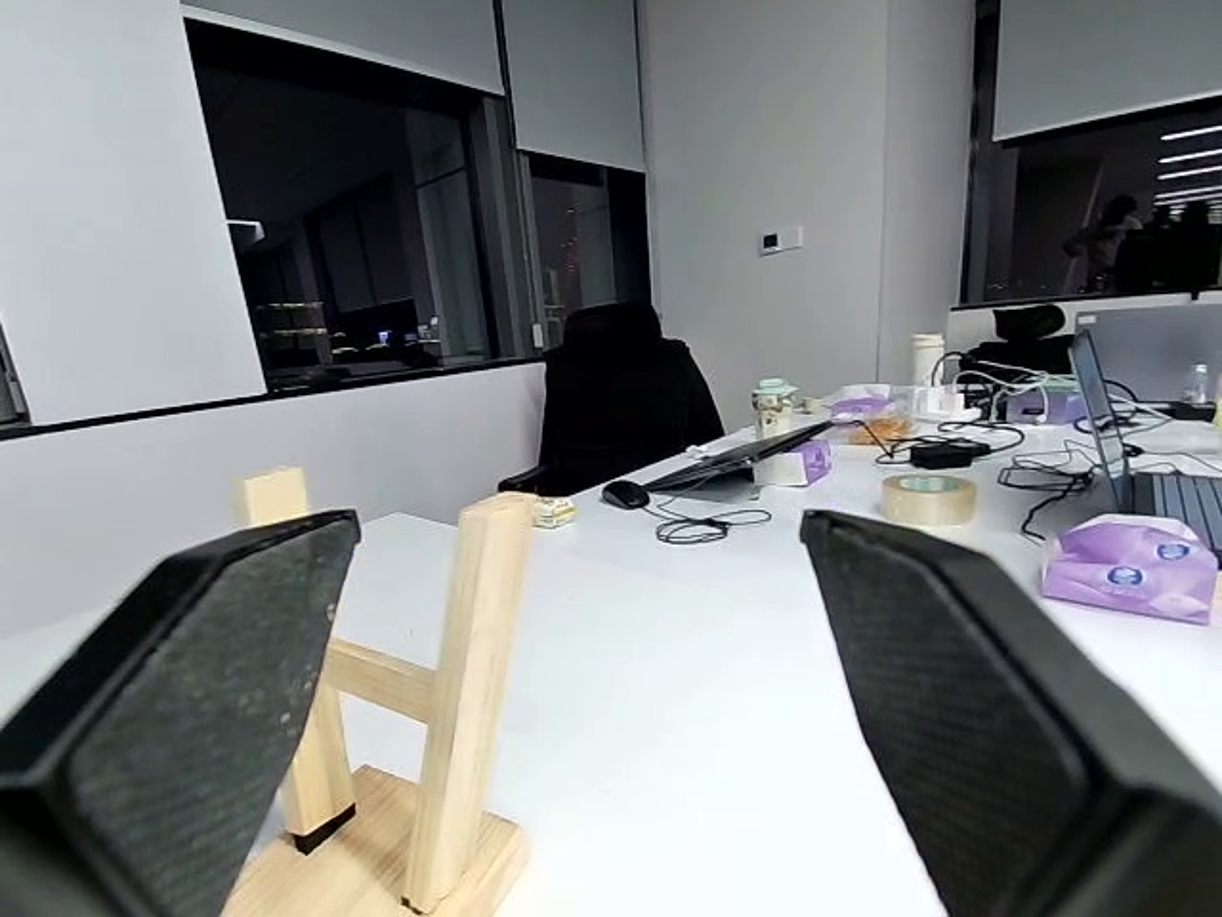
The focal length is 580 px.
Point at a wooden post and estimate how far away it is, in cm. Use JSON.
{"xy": [493, 526], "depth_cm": 24.1}
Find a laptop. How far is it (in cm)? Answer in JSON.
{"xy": [1186, 497], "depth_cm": 72.3}
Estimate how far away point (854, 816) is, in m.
0.346
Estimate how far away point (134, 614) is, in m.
0.061
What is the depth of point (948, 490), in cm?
80.8
